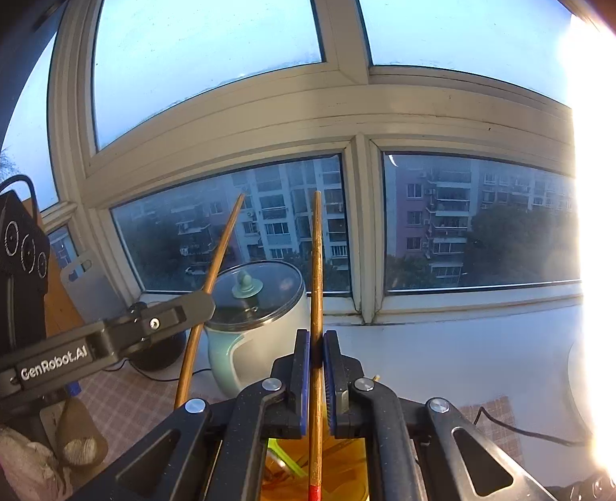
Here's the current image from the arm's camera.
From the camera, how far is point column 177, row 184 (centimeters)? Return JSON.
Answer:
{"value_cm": 45.2}
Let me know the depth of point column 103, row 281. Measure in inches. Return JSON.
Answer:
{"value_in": 20.5}
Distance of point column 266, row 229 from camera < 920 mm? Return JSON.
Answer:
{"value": true}
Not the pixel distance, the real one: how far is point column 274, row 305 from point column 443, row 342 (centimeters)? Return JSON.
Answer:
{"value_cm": 31.3}
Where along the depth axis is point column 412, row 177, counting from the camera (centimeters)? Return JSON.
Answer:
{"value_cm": 37.8}
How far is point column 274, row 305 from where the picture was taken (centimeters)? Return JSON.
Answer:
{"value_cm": 30.7}
